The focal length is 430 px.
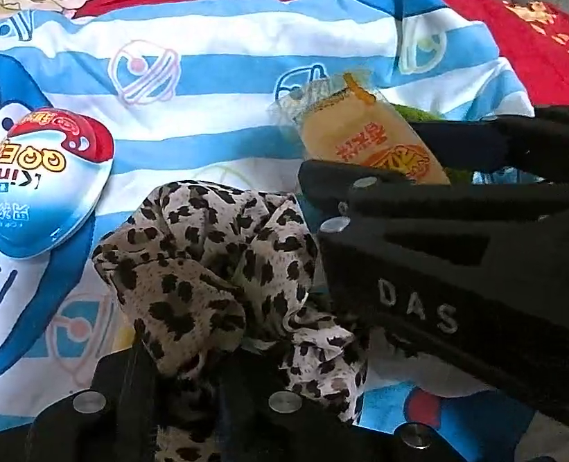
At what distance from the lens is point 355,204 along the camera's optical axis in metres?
0.112

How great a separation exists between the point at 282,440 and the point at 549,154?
0.397 feet

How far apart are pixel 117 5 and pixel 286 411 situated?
31.4cm

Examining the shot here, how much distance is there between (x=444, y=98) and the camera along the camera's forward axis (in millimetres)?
221

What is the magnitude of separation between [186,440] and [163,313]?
0.115 ft

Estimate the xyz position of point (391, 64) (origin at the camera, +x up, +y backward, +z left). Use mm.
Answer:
(93, -227, -65)

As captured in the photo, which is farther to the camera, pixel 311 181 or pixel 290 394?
pixel 311 181

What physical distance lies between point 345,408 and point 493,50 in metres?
0.197

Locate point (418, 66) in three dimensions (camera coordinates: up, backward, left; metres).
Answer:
(0.089, -0.220, -0.079)

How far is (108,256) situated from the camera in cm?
9.9

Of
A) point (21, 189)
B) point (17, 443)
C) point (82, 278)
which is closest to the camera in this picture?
point (17, 443)

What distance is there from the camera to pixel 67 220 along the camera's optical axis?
145mm

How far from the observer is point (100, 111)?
0.191m

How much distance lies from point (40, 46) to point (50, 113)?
0.059 meters

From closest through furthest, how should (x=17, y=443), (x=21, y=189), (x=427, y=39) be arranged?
(x=17, y=443) < (x=21, y=189) < (x=427, y=39)

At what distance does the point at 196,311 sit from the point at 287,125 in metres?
0.149

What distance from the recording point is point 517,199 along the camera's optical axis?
3.32 inches

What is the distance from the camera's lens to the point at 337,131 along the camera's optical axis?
16.2 cm

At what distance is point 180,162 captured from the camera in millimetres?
197

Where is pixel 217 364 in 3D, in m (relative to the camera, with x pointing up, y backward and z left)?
(-0.030, -0.093, 0.014)

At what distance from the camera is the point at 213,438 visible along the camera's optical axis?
97mm

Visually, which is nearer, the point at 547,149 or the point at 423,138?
the point at 547,149

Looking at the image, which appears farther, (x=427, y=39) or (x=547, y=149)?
(x=427, y=39)
